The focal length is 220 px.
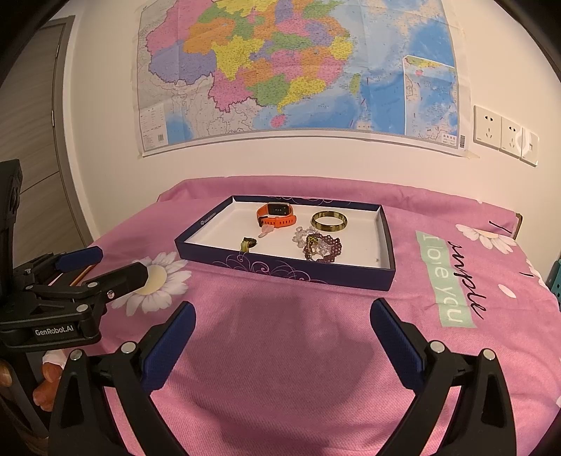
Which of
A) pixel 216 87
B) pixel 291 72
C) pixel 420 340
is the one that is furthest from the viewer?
pixel 216 87

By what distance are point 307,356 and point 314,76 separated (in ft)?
1.588

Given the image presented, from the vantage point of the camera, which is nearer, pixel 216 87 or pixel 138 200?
pixel 216 87

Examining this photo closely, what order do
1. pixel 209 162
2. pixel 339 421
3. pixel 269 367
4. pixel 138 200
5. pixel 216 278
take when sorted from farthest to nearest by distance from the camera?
pixel 138 200, pixel 209 162, pixel 216 278, pixel 269 367, pixel 339 421

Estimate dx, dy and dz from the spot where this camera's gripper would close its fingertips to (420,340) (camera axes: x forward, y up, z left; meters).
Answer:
(-0.064, -0.002, -0.054)

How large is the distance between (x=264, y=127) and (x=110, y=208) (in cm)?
90.9

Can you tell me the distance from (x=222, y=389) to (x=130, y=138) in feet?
2.724

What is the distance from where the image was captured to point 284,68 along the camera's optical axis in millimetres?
355

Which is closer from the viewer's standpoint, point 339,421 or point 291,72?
point 339,421

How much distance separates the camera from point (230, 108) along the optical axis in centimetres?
43.9

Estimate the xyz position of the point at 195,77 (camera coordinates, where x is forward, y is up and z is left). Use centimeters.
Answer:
(41.0, 43.7, 22.9)

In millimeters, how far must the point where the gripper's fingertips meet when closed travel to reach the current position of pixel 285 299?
103

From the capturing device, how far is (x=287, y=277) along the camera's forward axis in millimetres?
255

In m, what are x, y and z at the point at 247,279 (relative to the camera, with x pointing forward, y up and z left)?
(0.261, -0.045, 0.043)

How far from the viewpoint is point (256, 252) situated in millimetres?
308

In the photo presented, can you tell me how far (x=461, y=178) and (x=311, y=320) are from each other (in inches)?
18.35

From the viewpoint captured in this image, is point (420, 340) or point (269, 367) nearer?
point (420, 340)

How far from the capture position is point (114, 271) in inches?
4.35

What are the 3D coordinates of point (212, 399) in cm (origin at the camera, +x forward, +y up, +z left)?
(13.3, -12.6, 5.6)

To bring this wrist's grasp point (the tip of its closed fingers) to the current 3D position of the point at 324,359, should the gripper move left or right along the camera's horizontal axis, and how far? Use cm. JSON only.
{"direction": "right", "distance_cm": 3.6}

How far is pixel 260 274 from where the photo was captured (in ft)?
0.872

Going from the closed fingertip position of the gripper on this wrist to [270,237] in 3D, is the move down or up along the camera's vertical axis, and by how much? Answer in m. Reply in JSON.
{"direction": "up", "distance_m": 0.044}

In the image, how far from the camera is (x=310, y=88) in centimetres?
36.6

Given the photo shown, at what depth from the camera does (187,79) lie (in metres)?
0.418

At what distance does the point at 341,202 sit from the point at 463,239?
0.810ft

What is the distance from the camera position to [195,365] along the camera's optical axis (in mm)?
160

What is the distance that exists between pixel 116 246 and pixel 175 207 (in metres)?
0.189
